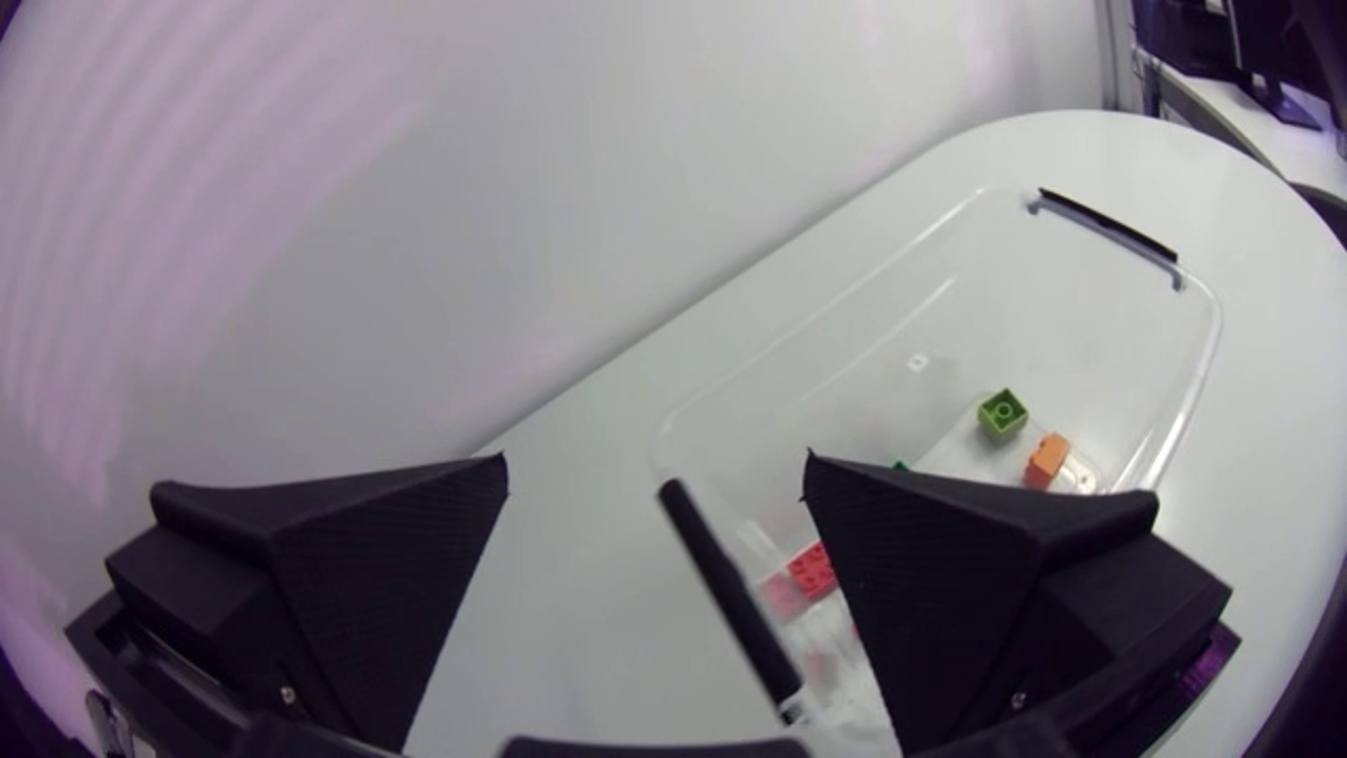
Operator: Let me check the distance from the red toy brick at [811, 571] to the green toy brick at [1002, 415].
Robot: Approx. 19 centimeters.
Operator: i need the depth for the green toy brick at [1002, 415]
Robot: Approx. 29 centimeters.
